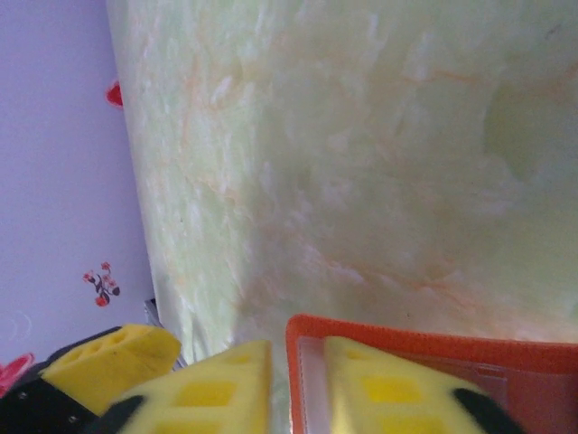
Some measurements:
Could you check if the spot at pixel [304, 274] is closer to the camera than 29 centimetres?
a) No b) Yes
b
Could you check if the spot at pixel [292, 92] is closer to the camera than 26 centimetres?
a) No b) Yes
b
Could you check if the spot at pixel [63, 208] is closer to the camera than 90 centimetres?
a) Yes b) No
a
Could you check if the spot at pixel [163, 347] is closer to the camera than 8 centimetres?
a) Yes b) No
b
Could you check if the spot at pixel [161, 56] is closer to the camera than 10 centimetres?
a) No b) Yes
a
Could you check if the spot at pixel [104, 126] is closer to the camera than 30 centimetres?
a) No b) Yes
a
